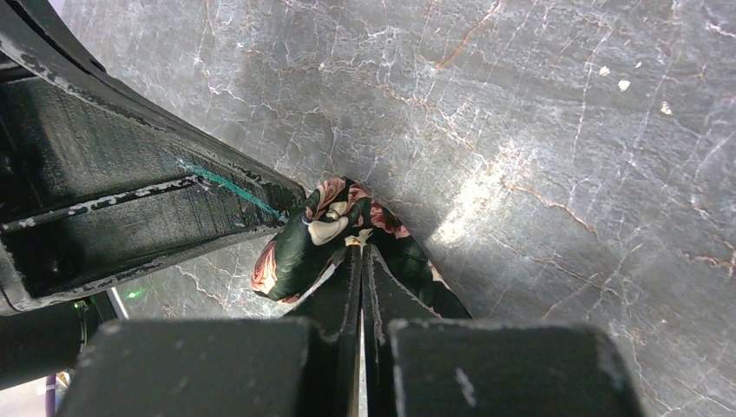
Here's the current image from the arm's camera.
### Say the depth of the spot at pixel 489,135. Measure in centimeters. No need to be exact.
In this image, the depth of the spot at pixel 489,135 is roughly 14cm.

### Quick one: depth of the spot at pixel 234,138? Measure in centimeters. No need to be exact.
The distance from the camera to the spot at pixel 234,138 is 21cm.

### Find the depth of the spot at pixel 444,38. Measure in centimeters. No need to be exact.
Measured from the camera, the spot at pixel 444,38 is 14cm away.

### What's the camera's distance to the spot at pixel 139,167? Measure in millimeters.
Looking through the camera, the spot at pixel 139,167 is about 111mm away.

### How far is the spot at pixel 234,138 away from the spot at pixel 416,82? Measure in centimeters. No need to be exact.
The vector from the spot at pixel 234,138 to the spot at pixel 416,82 has a length of 11cm.

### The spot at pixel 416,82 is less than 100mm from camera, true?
No.

